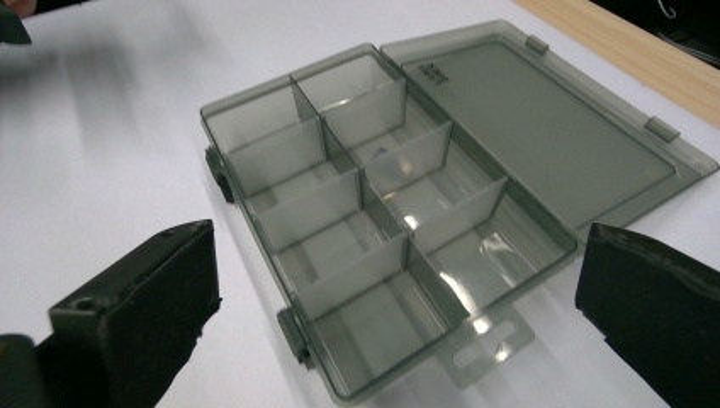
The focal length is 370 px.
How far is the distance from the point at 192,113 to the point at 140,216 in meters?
0.099

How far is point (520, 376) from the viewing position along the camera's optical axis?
0.181m

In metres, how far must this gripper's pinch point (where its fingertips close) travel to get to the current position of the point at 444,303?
0.085

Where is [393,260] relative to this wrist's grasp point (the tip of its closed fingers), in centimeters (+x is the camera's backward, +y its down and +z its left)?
(-8.3, 2.4, -0.9)

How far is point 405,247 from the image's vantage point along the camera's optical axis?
0.190 metres

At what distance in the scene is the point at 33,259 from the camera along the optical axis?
0.233m

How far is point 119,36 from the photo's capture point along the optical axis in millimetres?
364

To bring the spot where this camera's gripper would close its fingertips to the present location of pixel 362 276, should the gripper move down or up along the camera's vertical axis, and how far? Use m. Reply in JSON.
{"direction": "down", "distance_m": 0.030}

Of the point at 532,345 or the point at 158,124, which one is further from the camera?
the point at 158,124

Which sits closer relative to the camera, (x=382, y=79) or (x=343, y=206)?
(x=343, y=206)

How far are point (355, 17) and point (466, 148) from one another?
0.708ft

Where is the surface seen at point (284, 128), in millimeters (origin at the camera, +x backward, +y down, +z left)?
(-281, -57, 57)

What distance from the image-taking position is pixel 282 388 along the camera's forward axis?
0.184 metres

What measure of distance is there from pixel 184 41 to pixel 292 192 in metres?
0.222

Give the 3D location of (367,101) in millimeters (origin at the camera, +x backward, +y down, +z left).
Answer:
(-240, -67, -5)

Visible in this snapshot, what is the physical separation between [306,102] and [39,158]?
0.704 ft

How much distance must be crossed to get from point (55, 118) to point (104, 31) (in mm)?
123

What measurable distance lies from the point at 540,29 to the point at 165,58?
345mm

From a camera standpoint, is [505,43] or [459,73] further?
[505,43]

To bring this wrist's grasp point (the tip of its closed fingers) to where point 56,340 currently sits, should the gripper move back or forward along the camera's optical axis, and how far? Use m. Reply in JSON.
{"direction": "back", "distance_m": 0.059}

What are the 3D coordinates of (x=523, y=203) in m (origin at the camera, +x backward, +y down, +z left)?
(-0.192, 0.000, -0.086)

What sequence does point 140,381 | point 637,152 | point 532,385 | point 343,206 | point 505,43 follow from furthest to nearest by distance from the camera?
1. point 505,43
2. point 637,152
3. point 343,206
4. point 532,385
5. point 140,381

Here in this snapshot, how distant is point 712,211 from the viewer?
22.1 cm

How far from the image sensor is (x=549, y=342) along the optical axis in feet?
0.617

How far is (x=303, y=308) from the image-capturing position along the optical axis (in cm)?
16.5

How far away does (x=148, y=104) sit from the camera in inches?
12.13

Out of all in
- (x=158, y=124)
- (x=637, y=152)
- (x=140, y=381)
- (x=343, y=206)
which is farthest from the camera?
(x=158, y=124)
